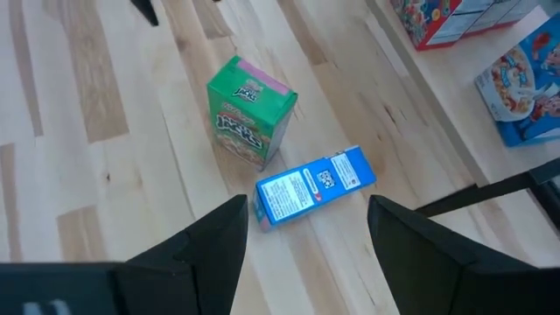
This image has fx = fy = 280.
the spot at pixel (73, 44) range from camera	37.8 centimetres
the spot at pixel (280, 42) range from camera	43.4 centimetres
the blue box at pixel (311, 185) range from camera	28.0 centimetres
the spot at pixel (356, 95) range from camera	41.9 centimetres
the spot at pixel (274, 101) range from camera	25.1 centimetres
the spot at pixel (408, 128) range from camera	41.3 centimetres
